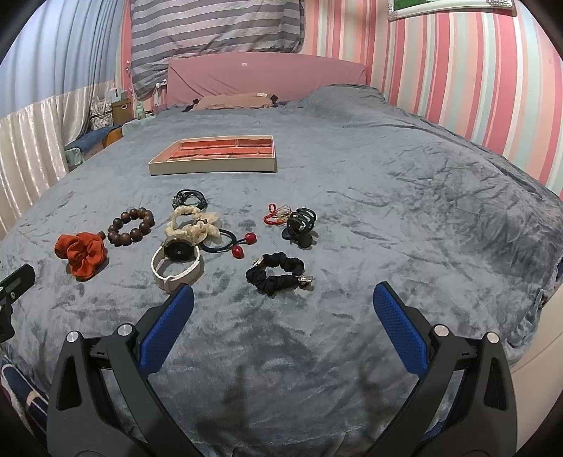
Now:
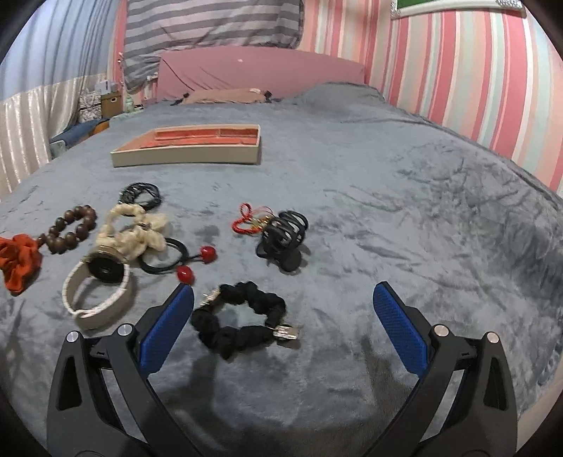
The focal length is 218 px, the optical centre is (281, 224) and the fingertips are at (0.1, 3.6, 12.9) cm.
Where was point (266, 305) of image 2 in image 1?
[292, 266]
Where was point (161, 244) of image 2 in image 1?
[217, 233]
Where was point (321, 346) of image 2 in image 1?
[326, 289]
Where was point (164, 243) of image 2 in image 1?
[219, 232]
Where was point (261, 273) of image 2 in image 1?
[287, 248]
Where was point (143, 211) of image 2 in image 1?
[199, 211]
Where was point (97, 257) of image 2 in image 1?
[174, 242]
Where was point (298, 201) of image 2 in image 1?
[308, 200]
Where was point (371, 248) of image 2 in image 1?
[361, 233]
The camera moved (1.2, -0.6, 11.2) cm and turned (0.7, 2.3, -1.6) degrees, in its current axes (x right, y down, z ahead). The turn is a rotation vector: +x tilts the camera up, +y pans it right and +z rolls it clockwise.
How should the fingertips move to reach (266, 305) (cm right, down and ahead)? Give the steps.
In image 1: (292, 266)
Lens distortion: too large to triangulate
Depth ≈ 15.5 cm
Right of the camera ≈ -1.1 cm
Down from the camera ≈ 6.1 cm
From the fingertips = (right, down, depth) − fingertips = (-1.1, 6.1, 15.5) − (0.1, 3.6, 12.9) = (-1.2, 2.5, 2.6) cm
Between the fingers? no
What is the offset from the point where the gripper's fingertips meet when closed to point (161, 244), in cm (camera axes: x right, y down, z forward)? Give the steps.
In image 1: (217, 233)
Lens distortion: too large to triangulate
Depth ≈ 19.1 cm
Right of the camera ≈ -11.8 cm
Down from the camera ≈ 2.0 cm
From the fingertips = (right, down, depth) − fingertips = (-11.8, 2.0, 19.1) − (0.1, 3.6, 12.9) = (-11.9, -1.6, 6.2) cm
Between the fingers? no
